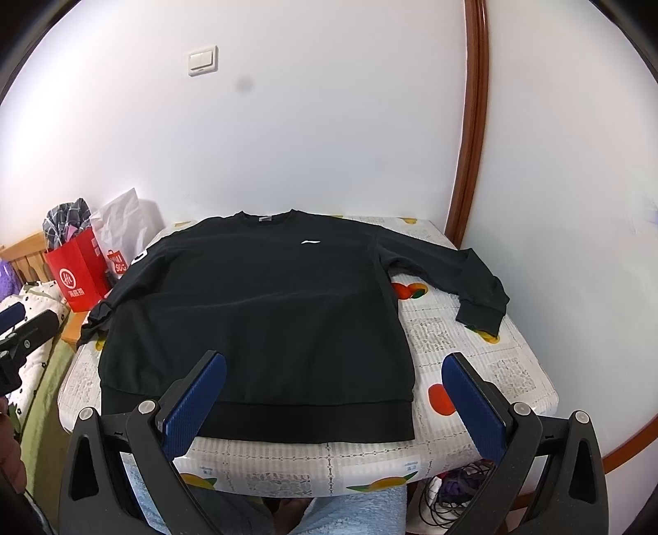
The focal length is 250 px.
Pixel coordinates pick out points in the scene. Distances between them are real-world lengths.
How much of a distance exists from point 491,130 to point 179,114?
93.1cm

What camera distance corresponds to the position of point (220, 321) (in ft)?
1.259

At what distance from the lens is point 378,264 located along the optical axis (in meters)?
0.494

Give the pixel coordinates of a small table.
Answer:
(465, 350)

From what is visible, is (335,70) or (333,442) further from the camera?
(335,70)

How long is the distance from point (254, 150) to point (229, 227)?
9.36 inches

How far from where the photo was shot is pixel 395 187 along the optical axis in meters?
0.745

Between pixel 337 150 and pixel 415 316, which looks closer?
pixel 415 316

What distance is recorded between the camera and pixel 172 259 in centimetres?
52.5

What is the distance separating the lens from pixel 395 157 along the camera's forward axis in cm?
69.0

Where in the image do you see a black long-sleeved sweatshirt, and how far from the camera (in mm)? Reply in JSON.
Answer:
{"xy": [255, 313], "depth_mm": 403}

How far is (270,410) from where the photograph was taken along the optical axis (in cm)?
27.3

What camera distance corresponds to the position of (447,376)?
104 mm

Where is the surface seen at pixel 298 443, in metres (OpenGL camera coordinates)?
(-0.040, -0.190, -0.247)

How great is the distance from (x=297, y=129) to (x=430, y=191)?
46.5 centimetres

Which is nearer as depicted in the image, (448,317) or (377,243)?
(448,317)

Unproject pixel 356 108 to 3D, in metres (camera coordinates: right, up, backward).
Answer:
(0.067, 0.480, -0.599)

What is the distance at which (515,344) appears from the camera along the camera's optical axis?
366 mm

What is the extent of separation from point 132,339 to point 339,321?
36.4 cm
